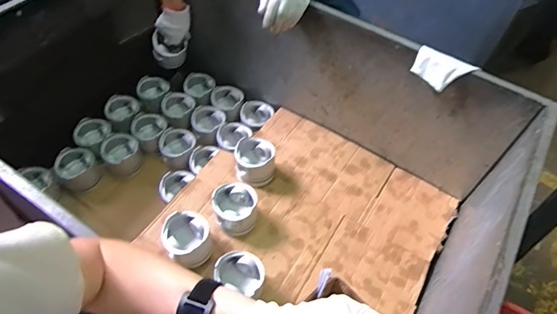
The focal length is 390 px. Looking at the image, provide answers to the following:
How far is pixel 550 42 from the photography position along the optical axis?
1.836 metres

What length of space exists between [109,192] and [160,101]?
32.8 cm

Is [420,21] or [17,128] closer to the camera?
[17,128]

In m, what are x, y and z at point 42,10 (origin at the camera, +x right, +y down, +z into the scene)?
(-0.555, -0.342, 0.910)

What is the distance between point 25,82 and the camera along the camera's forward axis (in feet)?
3.052

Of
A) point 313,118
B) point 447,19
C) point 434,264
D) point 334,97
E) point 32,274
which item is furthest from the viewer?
point 447,19

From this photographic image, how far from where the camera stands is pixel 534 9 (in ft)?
4.014

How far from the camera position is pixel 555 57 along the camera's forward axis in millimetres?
1873

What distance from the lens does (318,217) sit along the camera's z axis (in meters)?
1.002

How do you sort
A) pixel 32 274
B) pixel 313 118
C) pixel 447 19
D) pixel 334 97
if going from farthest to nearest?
pixel 447 19
pixel 313 118
pixel 334 97
pixel 32 274

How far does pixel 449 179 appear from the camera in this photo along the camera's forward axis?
1.050 meters

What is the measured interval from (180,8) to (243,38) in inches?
8.09

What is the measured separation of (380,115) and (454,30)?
0.659 m

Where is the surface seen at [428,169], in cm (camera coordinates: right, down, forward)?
(41.6, 3.4, 107.6)

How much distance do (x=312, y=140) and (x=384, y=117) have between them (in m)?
0.233

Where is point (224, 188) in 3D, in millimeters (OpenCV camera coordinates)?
(-132, 77, 943)

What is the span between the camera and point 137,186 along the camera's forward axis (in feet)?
3.761

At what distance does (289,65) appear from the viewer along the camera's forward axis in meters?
1.115

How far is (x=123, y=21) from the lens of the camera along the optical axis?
1.048 metres

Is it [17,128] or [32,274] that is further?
[17,128]

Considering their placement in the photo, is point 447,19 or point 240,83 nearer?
point 240,83

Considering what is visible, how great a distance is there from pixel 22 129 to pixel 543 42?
215.6 centimetres

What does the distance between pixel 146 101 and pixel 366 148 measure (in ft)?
2.329
